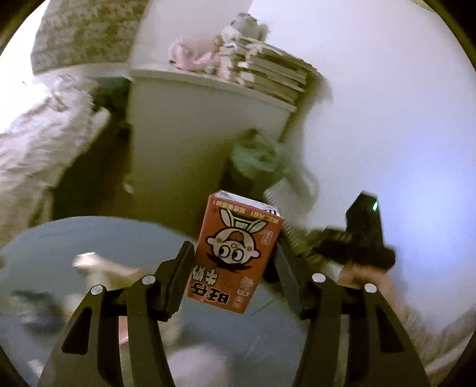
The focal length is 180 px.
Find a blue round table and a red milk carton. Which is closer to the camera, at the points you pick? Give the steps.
Blue round table: pixel (89, 235), depth ≈ 21.1 cm
Red milk carton: pixel (238, 235), depth ≈ 10.2 cm
Comparison: 10.2 < 21.1
Closer: red milk carton
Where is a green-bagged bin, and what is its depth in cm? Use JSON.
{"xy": [255, 161], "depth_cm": 53.8}
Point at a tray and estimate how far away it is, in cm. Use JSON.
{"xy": [148, 233], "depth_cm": 26.1}
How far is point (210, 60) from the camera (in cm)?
69.0
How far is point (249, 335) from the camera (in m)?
0.191
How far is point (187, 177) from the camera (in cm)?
70.3
